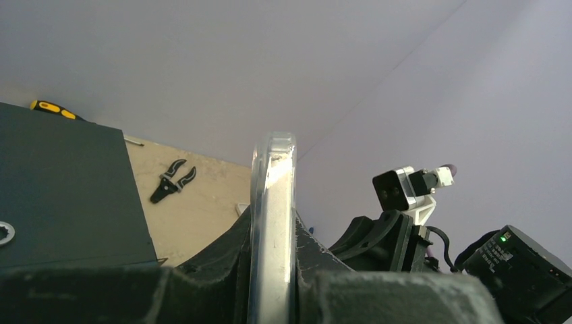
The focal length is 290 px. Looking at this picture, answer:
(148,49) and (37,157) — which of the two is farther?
(148,49)

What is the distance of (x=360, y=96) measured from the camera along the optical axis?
898 millimetres

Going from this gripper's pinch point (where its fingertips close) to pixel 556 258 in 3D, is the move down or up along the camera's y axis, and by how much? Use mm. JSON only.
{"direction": "down", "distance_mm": 49}

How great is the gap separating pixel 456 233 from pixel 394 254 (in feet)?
1.861

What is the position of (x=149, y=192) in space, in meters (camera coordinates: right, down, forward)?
(-0.283, 0.055, 0.577)

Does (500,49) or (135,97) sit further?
(500,49)

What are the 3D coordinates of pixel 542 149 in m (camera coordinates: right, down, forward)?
(0.538, -0.032, 0.611)

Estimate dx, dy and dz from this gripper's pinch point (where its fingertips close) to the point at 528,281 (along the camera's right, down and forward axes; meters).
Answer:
(0.187, 0.064, 0.067)

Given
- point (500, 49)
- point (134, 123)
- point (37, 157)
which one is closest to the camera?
point (37, 157)

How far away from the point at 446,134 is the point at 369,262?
0.631 meters

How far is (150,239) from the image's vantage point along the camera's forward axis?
0.457 metres

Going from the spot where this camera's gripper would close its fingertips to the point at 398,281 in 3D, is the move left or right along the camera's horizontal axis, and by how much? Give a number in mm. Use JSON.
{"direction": "right", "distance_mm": 20}

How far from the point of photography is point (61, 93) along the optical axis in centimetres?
51.6

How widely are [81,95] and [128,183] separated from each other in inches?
7.78

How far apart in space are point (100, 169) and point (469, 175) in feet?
2.545

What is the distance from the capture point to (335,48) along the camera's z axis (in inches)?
28.20

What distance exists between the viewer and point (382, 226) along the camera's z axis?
0.772 feet

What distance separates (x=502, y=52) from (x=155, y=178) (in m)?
0.858

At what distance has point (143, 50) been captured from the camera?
0.523m

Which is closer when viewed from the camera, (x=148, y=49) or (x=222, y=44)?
(x=148, y=49)

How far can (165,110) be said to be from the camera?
639 mm

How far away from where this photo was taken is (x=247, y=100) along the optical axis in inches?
28.23

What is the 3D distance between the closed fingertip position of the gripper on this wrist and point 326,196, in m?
0.796

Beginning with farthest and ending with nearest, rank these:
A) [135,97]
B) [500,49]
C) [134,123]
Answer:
[500,49]
[134,123]
[135,97]

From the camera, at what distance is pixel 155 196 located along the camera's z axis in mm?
575

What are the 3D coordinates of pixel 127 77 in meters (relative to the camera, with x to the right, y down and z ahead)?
(-0.310, -0.165, 0.547)

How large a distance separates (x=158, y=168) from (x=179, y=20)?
0.309m
